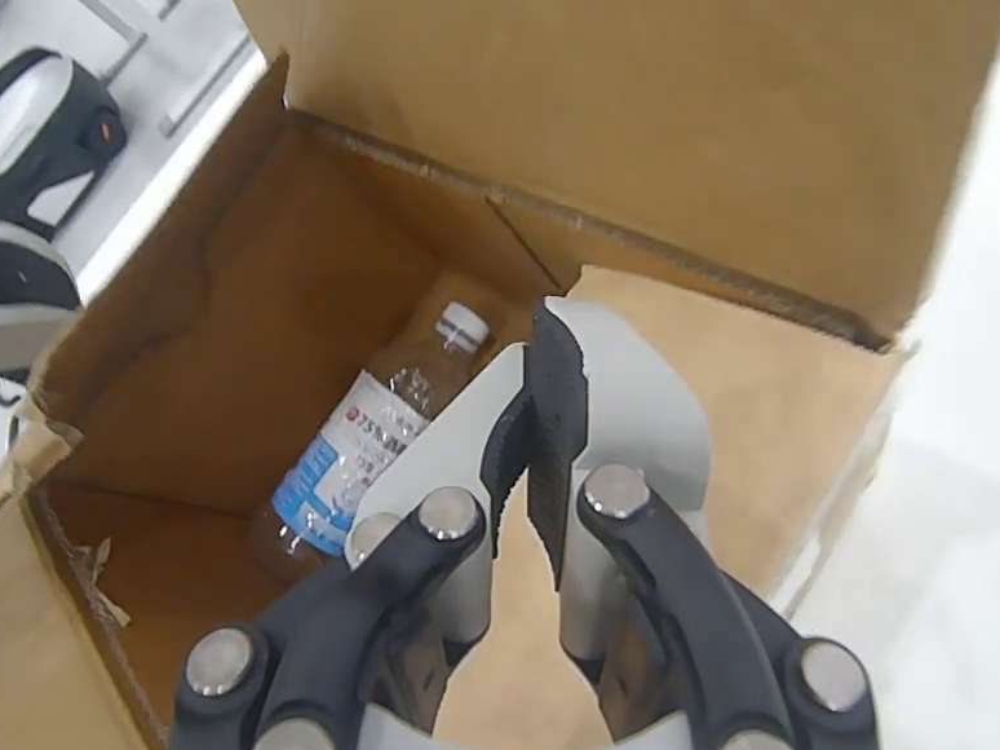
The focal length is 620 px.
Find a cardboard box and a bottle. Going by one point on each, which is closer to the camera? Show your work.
Cardboard box: at (651, 29), depth ~ 13.9 cm
Bottle: at (301, 526), depth ~ 33.3 cm
Compare the depths: 13.9 < 33.3
Answer: cardboard box
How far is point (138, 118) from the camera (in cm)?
207.7
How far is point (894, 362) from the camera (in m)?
0.151
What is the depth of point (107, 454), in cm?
31.9
